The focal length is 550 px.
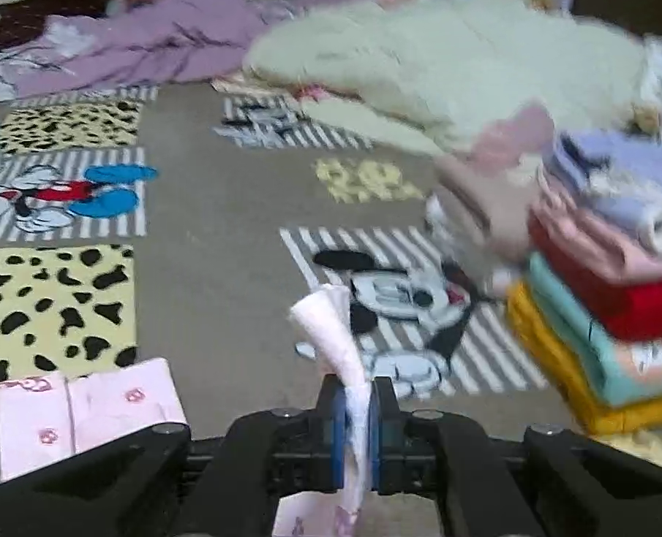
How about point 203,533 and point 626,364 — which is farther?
point 626,364

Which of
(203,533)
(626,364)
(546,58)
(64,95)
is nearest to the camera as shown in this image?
(203,533)

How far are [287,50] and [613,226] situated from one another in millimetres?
881

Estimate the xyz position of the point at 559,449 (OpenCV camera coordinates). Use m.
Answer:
(0.038, 0.031, 0.083)

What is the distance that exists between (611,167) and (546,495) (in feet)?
1.177

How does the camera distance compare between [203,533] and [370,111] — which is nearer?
[203,533]

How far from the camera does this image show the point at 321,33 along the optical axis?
3.465ft

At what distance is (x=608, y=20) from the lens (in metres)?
1.170

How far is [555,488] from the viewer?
0.243ft

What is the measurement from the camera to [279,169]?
0.803 meters

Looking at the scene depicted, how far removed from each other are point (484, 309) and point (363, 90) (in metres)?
0.583

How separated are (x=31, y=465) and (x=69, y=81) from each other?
3.293 ft

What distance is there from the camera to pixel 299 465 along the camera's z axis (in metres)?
0.099

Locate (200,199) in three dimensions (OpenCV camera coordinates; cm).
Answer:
(-17.3, -9.1, 70.5)

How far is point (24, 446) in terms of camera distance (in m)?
0.343

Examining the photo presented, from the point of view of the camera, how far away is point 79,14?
1287mm

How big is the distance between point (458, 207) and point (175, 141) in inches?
20.34

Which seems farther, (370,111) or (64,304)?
(370,111)

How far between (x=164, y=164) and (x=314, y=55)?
0.423 metres

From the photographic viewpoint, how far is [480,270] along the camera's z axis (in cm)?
56.6

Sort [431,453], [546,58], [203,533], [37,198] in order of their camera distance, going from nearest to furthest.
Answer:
1. [203,533]
2. [431,453]
3. [37,198]
4. [546,58]

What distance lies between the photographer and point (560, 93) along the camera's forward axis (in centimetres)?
86.6

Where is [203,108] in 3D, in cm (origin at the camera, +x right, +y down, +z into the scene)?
(-25.7, -31.9, 104.1)
